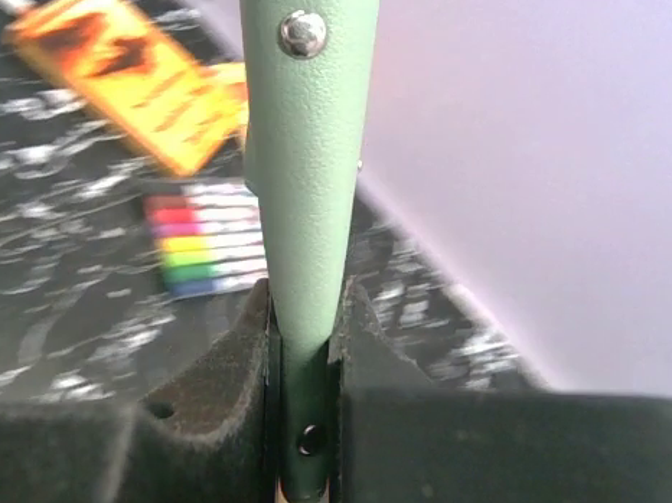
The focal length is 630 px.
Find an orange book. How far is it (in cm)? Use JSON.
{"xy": [87, 41], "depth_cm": 51.8}
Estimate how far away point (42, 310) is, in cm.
41.5
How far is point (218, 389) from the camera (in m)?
0.081
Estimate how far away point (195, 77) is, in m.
0.578
